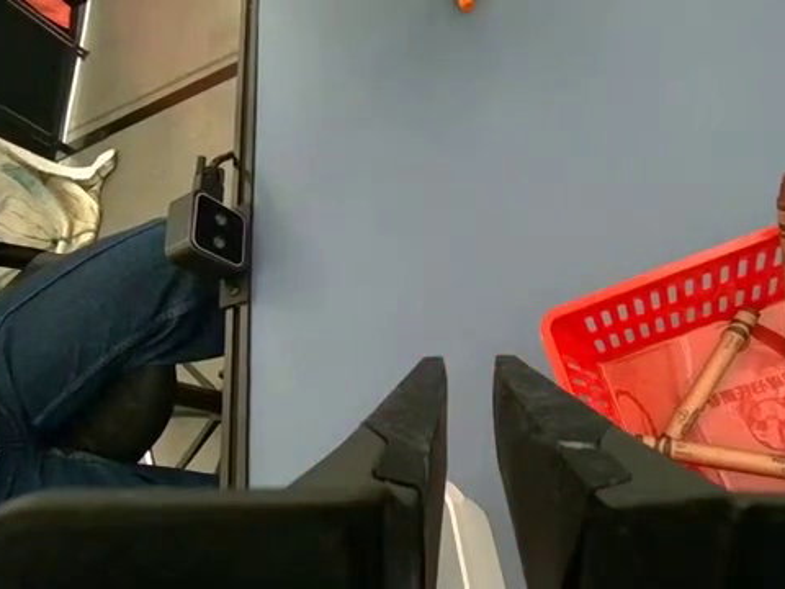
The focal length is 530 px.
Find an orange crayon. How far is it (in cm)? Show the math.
Location: (738, 332)
Edge pixels: (671, 436), (752, 309)
Apparent size = sqrt((752 - 671)^2 + (436 - 309)^2) = 151 px
Physical size ≈ 6.7 cm
Distance = focal length * physical size / apparent size = 530 * 6.7 / 151 = 23.5 cm
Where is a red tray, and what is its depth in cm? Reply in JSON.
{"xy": [632, 336], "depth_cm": 24.2}
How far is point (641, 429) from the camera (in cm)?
24.1
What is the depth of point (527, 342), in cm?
27.9
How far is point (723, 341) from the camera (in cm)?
23.3
